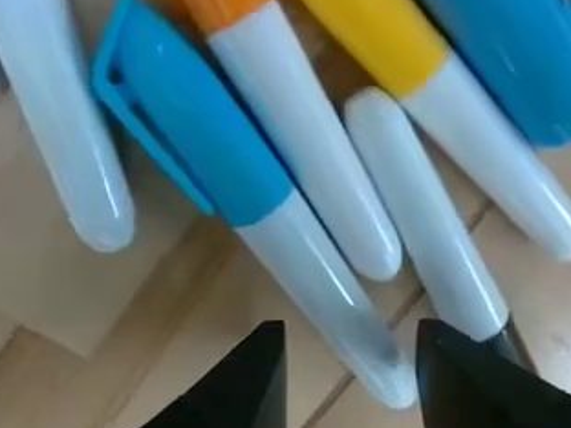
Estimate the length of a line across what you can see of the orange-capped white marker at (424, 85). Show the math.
Actual size ≈ 1.2 cm
Endpoints: (403, 105), (458, 56)
Apparent size = √((458 − 403)² + (105 − 56)²) = 74 px
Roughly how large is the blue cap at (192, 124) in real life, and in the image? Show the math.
Actual size ≈ 3.6 cm
Endpoints: (106, 30), (272, 211)
Apparent size = √((272 − 106)² + (211 − 30)²) = 246 px
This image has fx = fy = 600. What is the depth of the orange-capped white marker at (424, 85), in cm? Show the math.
Distance from the camera = focal length × actual size ÷ apparent size = 600 × 1.2 ÷ 74 = 9.7 cm
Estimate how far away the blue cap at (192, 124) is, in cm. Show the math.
Distance from the camera = focal length × actual size ÷ apparent size = 600 × 3.6 ÷ 246 = 8.8 cm
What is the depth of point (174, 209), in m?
0.101
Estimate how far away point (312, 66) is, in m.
0.101
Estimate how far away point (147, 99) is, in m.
0.086
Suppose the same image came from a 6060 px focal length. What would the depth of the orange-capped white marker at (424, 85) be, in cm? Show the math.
Distance from the camera = focal length × actual size ÷ apparent size = 6060 × 1.2 ÷ 74 = 98.3 cm
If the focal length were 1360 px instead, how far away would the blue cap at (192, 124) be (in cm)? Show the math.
Distance from the camera = focal length × actual size ÷ apparent size = 1360 × 3.6 ÷ 246 = 19.9 cm
